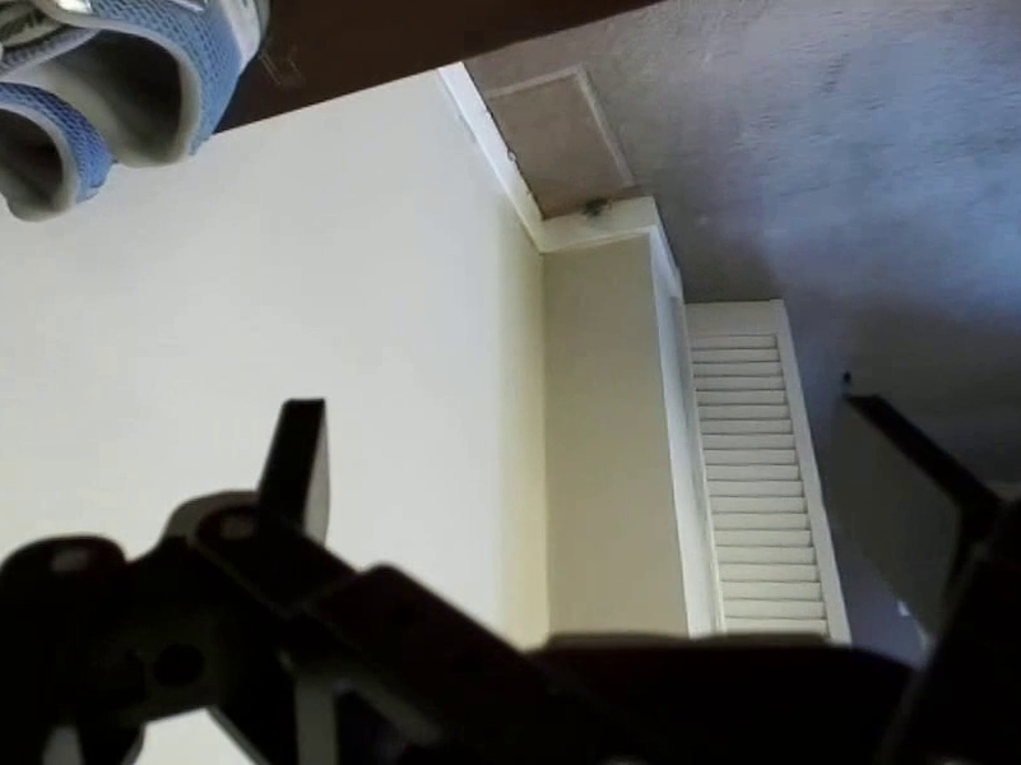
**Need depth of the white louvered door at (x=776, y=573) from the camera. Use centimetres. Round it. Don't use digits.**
One hundred eighty-eight centimetres

